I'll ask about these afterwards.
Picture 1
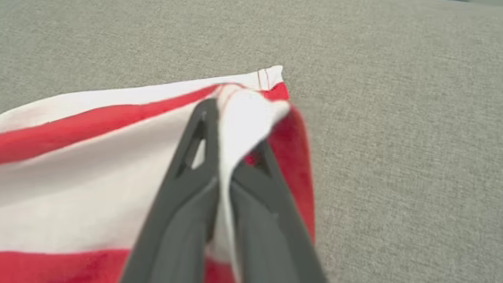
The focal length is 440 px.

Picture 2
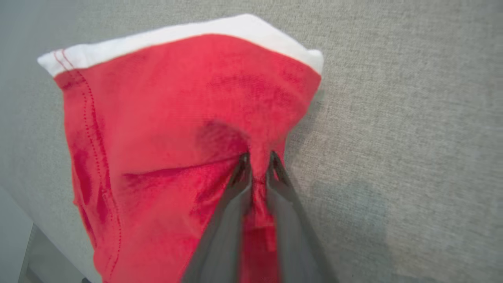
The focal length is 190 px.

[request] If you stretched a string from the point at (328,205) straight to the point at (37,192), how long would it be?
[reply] Approximately 325 millimetres
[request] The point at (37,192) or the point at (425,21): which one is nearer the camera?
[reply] The point at (425,21)
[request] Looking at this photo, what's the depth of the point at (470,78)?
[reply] Approximately 98 millimetres
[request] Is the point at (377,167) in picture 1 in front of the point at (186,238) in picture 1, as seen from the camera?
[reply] No
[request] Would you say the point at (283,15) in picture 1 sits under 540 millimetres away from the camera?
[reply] Yes
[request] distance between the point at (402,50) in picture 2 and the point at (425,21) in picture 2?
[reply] Approximately 24 millimetres
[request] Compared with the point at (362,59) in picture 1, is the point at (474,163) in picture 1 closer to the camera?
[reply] Yes
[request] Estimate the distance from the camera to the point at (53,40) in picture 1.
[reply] Approximately 374 millimetres
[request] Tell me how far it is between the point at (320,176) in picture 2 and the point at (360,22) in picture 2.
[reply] Approximately 103 millimetres
